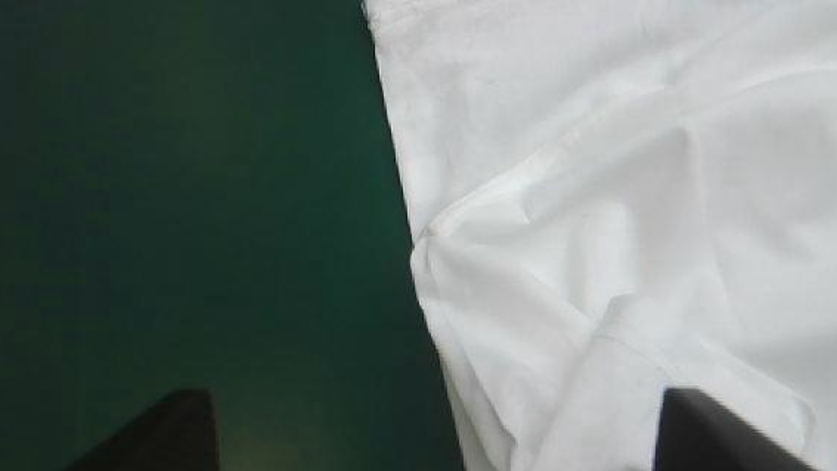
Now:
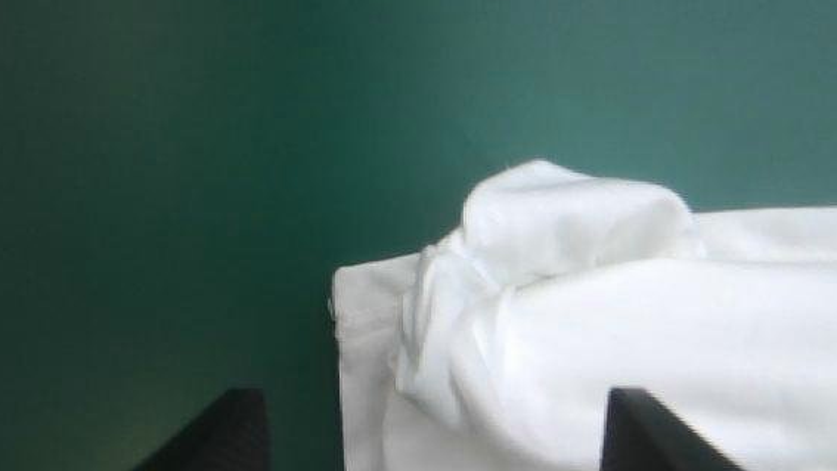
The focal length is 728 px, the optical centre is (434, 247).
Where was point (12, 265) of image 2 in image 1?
[140, 14]
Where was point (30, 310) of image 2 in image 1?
[154, 43]
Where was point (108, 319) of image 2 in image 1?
[208, 41]
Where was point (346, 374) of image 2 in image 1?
[380, 54]
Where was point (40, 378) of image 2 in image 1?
[165, 87]
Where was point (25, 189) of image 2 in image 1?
out of view
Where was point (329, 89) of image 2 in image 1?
out of view
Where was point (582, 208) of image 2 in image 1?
out of view
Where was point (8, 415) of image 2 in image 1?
[144, 114]
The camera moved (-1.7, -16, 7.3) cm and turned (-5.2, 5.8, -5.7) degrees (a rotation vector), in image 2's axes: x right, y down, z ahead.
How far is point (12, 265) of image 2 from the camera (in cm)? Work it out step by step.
Match in image 1: (140, 14)
Lens distortion: small
Corrected for the turn = (140, 14) rotated by (5.2, -5.8, 5.7) degrees = (68, -109)
Parallax in y = -109 − 265 = -374 px
Pixels from centre = -109 − 247 = -356 px
Depth = (focal length × move down − pixels from centre × move ahead) / parallax = (728 × (-16) − (-356) × 7.3) / (-374) = (-11648 − (-2598.8)) / (-374) = -9049.2 / (-374) = 24.2 cm
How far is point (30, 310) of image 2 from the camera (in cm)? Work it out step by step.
Match in image 1: (154, 43)
Lens distortion: small
Corrected for the turn = (154, 43) rotated by (5.2, -5.8, 5.7) degrees = (82, -75)
Parallax in y = -75 − 310 = -385 px
Pixels from centre = -75 − 247 = -322 px
Depth = (focal length × move down − pixels from centre × move ahead) / parallax = (728 × (-16) − (-322) × 7.3) / (-385) = (-11648 − (-2350.6)) / (-385) = -9297.4 / (-385) = 24.1 cm
